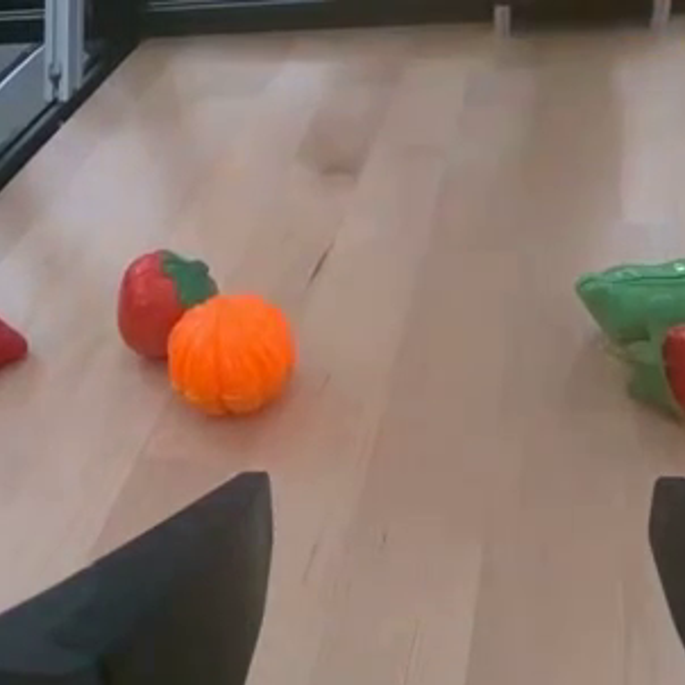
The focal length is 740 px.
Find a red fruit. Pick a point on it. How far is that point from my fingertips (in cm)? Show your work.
Where the fingertips would meet: at (461, 531), depth ≈ 10.9 cm
Red fruit: at (166, 286), depth ≈ 31.7 cm
Forward = object depth - fingertip depth = 31.7 - 10.9 = 20.8 cm
Right of the fingertips ≈ -10.6 cm
Down from the fingertips ≈ -6.9 cm
Total distance = √(forward² + right² + down²) = √(20.8² + (-10.6)² + (-6.9)²) = 24.3 cm
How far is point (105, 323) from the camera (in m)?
0.366
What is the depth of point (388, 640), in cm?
23.8
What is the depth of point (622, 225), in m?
0.368
